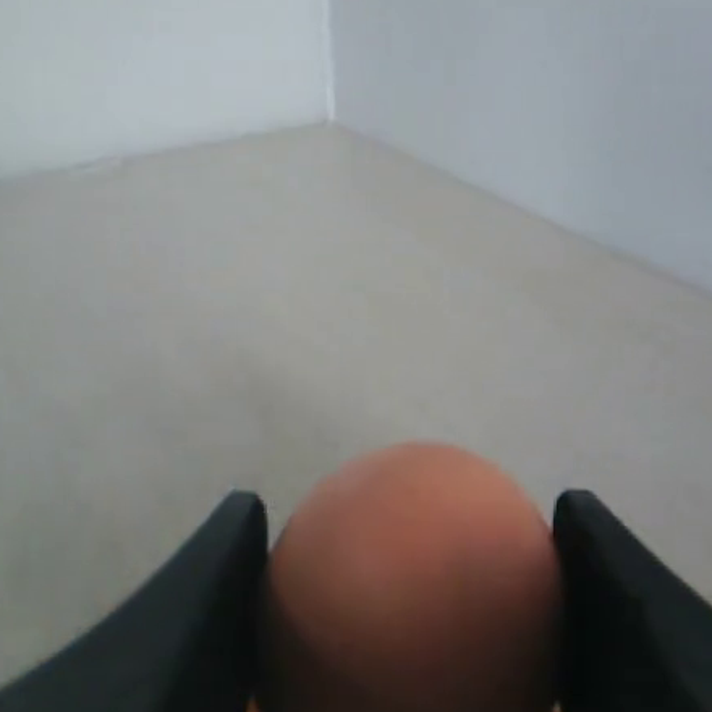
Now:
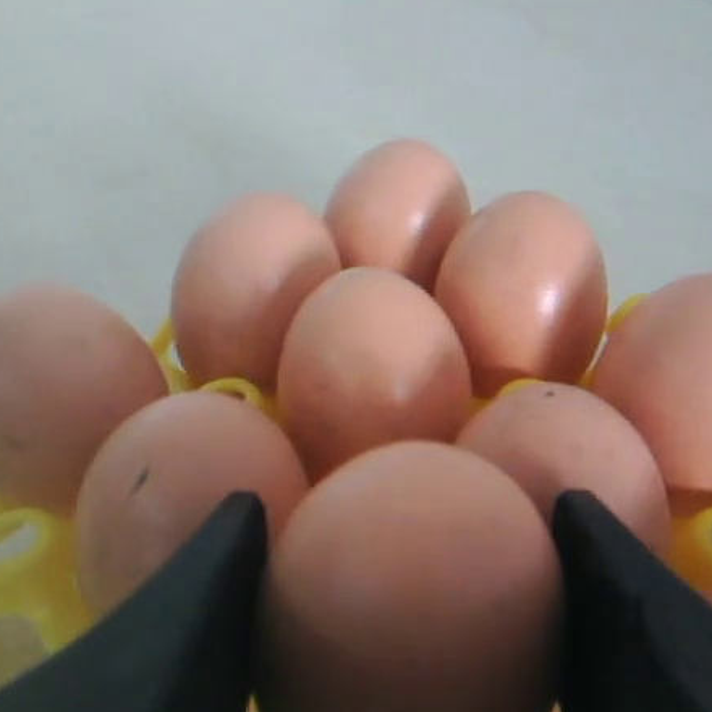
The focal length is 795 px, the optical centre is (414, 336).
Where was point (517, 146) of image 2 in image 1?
[523, 416]
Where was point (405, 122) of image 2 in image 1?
[426, 384]
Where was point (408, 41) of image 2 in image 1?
[427, 300]
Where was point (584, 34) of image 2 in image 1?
[578, 306]
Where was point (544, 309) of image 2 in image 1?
hidden
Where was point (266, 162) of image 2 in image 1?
[305, 418]
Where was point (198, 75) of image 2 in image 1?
[243, 323]
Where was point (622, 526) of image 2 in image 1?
on the gripper
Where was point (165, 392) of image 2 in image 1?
hidden
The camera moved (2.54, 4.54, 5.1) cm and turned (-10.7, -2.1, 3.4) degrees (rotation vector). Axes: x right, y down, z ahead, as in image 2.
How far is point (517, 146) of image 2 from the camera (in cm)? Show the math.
Match in image 1: (523, 416)
Lens distortion: small
With the camera's turn undone = (523, 416) rotated by (10.7, 2.1, -3.4) degrees = (553, 260)
Disparity in y = 260 − 146 = 114 px
Pixels from centre = 260 − 336 = -76 px
Depth = (focal length × move down − pixels from centre × move ahead) ÷ disparity = (795 × 4.54 − (-76) × 5.1) ÷ 114 = (3609.3 − (-387.6)) ÷ 114 = 3996.9 ÷ 114 = 35.1 cm
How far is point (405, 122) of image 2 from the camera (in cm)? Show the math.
Match in image 1: (426, 384)
Lens distortion: small
With the camera's turn undone = (426, 384) rotated by (10.7, 2.1, -3.4) degrees = (454, 233)
Disparity in y = 233 − 122 = 111 px
Pixels from centre = 233 − 336 = -103 px
Depth = (focal length × move down − pixels from centre × move ahead) ÷ disparity = (795 × 4.54 − (-103) × 5.1) ÷ 111 = (3609.3 − (-525.3)) ÷ 111 = 4134.6 ÷ 111 = 37.2 cm
